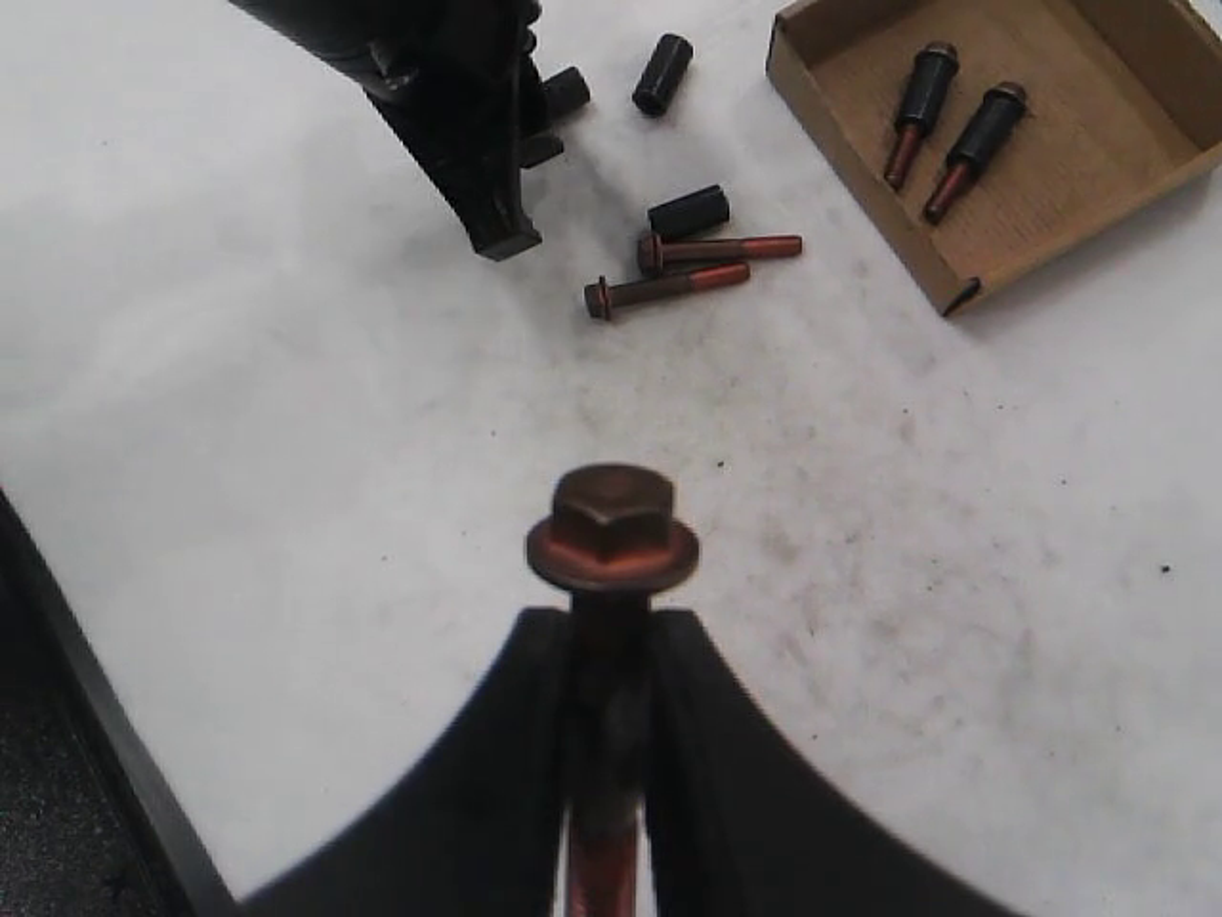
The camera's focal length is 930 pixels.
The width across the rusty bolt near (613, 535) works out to 0.7 inches.
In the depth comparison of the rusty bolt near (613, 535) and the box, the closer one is the rusty bolt.
